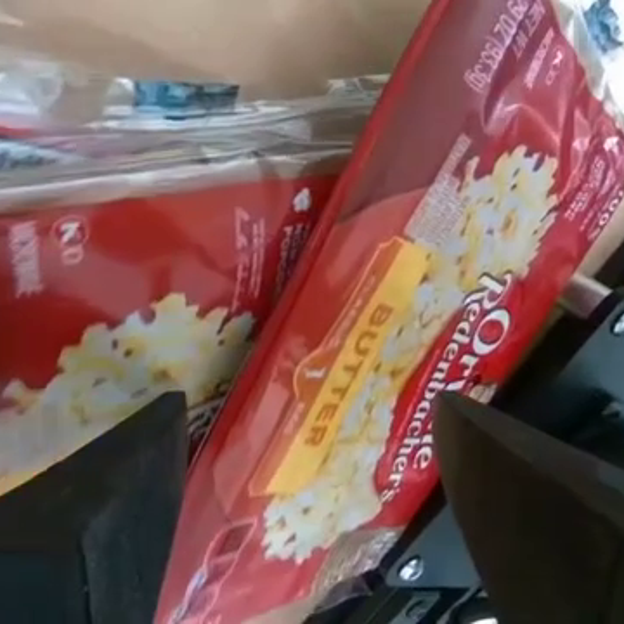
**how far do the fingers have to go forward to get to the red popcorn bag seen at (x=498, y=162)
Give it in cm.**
About 2.4 cm.

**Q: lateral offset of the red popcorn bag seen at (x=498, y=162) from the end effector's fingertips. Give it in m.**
Right: 0.038 m.

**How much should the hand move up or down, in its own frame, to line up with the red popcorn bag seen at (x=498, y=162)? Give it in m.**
Up: 0.045 m.

